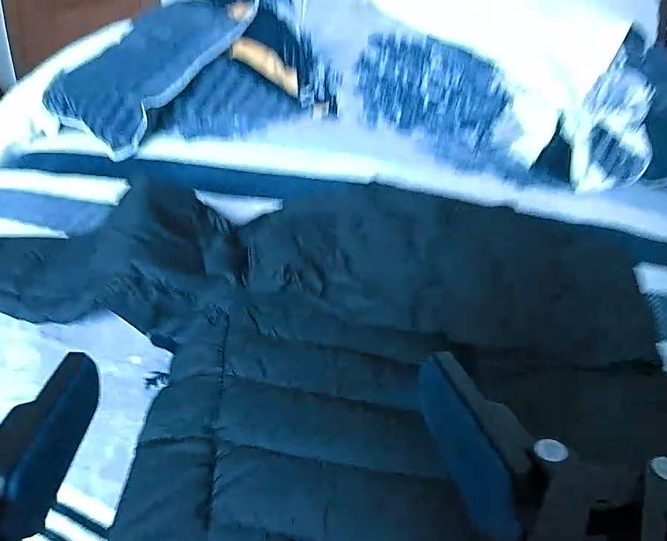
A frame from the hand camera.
[request] Of the two, the point at (471, 495) and the dark quilted puffer jacket located at (329, 391), which one is farther back? Reply in plain English.
[reply] The dark quilted puffer jacket located at (329, 391) sits farther back.
[request] How far off is the point at (129, 409) from whoever took this picture? Reply in plain English.
[reply] Around 360 mm.
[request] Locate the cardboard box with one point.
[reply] I can't spot any cardboard box.
